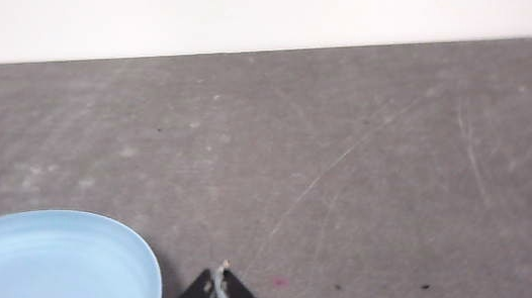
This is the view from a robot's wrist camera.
left-right and up-down from the gripper axis to the blue plate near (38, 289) ... left by 121 millimeters and down by 103 millimeters
forward gap from the fingertips along the gripper's pointing direction to the blue plate ... 153 millimeters
